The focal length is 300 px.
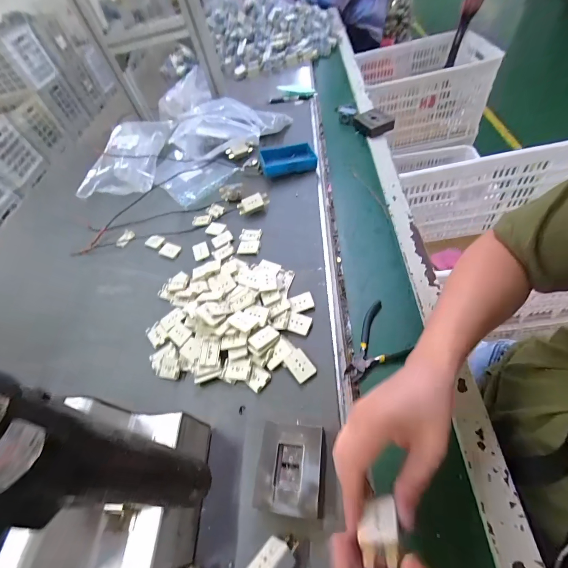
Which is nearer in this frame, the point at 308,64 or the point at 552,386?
the point at 552,386

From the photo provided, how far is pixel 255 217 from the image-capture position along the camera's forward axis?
57.3 centimetres

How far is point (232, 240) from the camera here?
1.790 ft

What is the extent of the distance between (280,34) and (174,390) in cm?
121.3

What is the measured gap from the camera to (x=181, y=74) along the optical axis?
113.6cm

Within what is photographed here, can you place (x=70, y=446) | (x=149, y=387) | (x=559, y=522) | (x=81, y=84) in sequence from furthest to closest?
(x=81, y=84), (x=149, y=387), (x=559, y=522), (x=70, y=446)

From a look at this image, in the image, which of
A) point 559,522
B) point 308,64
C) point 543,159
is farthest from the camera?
point 308,64

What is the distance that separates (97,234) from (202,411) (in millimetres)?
467

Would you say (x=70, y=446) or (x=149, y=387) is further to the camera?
(x=149, y=387)

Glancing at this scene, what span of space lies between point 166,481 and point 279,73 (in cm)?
116.4

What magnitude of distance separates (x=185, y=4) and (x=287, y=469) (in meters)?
0.94

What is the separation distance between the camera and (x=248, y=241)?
1.759 ft

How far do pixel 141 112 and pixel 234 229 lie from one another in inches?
23.52

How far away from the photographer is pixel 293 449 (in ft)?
1.05

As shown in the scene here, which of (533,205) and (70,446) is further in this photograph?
(533,205)

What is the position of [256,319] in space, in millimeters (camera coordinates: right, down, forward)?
(-39, 51, 424)

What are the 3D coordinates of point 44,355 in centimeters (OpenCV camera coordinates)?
(-39.2, 11.7, 49.3)

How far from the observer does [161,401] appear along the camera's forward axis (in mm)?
403

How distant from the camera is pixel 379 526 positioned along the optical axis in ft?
0.71

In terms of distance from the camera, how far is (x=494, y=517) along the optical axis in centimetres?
29.5

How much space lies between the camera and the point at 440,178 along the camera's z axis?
2.734ft

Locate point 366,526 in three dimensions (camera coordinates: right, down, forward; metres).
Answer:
(0.059, 0.174, 0.216)

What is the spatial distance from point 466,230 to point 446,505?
2.971ft
